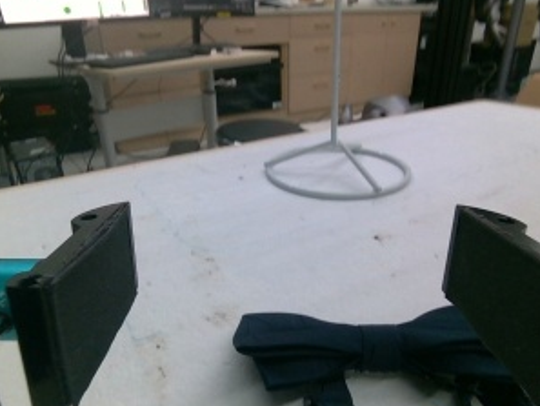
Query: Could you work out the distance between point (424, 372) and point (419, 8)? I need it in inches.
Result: About 144.4 in, straight-line.
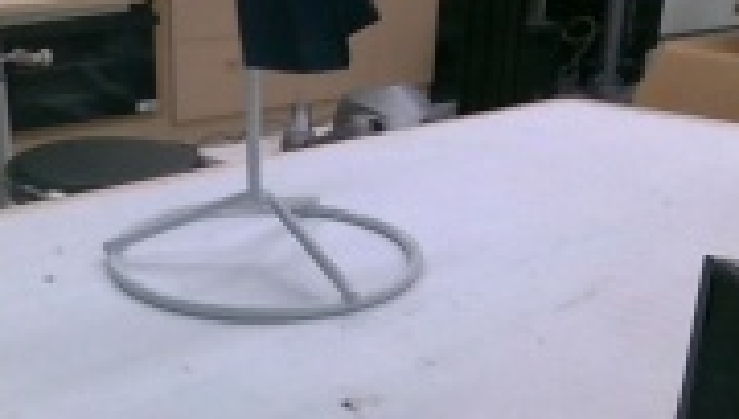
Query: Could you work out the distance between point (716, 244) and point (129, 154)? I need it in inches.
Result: About 43.0 in, straight-line.
